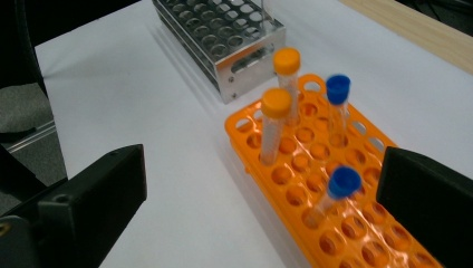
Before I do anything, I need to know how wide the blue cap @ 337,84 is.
about 14mm
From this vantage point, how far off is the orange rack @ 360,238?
about 189mm
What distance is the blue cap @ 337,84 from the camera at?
about 168mm
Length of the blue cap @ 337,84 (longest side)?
about 20mm
